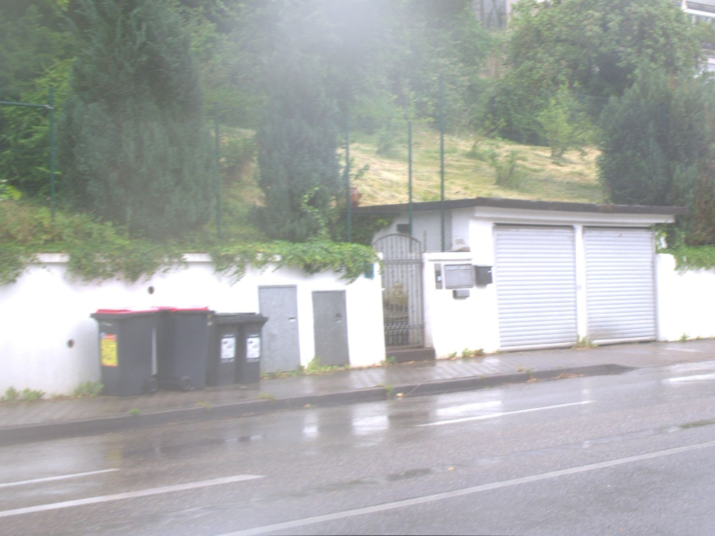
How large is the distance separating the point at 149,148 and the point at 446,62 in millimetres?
28456

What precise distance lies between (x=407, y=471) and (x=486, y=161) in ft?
97.2

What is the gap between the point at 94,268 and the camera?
60.9 feet

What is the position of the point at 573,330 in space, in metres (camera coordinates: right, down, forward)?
(3.77, 1.08, 26.66)

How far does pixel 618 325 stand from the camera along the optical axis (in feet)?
90.5

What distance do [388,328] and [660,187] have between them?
913 centimetres

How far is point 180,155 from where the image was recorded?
20000 mm

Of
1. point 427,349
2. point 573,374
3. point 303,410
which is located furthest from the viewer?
point 427,349

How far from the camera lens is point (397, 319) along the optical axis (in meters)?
23.0

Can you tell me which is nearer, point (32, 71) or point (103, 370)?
point (103, 370)

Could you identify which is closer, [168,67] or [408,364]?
[168,67]

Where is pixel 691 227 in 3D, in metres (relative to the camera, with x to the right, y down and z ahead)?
(6.43, -0.78, 29.43)

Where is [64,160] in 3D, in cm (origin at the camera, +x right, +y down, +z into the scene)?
(-454, -166, 2379)

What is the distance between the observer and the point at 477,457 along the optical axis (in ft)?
36.9

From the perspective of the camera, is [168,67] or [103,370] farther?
[168,67]

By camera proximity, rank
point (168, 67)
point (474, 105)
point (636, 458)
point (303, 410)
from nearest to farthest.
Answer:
1. point (636, 458)
2. point (303, 410)
3. point (168, 67)
4. point (474, 105)

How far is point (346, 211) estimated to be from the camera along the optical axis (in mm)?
25734

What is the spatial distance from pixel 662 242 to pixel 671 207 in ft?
2.32

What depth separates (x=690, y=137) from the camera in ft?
97.2

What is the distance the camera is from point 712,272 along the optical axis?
97.7 ft

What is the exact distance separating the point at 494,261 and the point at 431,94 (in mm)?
22681

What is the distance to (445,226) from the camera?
2550cm

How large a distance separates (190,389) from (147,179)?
2.79m
